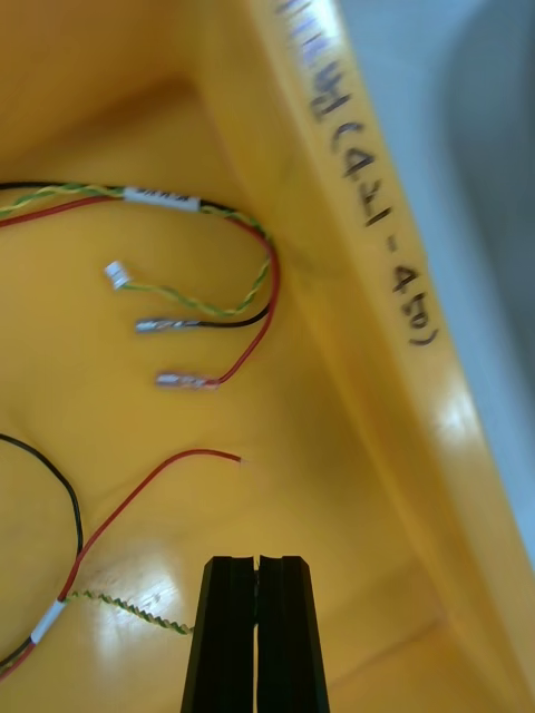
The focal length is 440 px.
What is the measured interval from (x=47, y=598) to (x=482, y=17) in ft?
0.90

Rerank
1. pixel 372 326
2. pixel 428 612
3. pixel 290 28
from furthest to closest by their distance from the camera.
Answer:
pixel 428 612 → pixel 372 326 → pixel 290 28

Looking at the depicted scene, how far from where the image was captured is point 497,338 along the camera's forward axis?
186mm

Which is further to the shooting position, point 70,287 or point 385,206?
point 70,287

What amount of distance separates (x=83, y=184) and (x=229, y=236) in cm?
5.0

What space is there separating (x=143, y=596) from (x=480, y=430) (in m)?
0.15

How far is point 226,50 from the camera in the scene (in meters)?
0.10

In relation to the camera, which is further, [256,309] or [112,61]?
[256,309]

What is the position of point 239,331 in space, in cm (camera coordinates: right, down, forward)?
(-0.7, -0.9, 16.2)

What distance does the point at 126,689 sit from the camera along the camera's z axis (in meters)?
0.20

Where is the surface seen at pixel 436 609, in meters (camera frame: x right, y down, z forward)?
(0.090, 0.128, 0.219)

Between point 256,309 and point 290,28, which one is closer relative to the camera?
point 290,28

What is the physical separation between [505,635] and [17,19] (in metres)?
0.21

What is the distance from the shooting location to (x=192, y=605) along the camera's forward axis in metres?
0.19

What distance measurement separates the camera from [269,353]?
6.59 inches

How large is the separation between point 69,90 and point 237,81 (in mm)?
47

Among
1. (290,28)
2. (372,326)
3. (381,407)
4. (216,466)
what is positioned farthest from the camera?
(216,466)

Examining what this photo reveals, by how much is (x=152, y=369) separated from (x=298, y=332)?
0.183ft

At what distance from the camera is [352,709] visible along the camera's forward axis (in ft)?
0.69

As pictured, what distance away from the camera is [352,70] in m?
0.09

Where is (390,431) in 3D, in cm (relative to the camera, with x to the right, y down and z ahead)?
(4.5, 2.6, 14.8)

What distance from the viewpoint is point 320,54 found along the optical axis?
0.08 meters

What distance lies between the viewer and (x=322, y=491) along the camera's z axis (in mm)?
189
